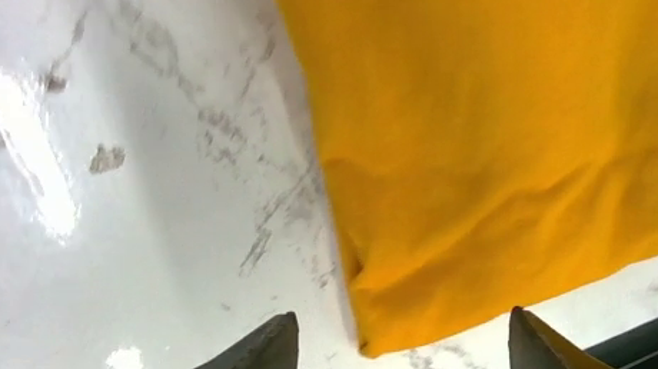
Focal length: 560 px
Find: distance between gripper tips and the cloth @ (565, 129). (in cm) A rough figure will do. 11 cm
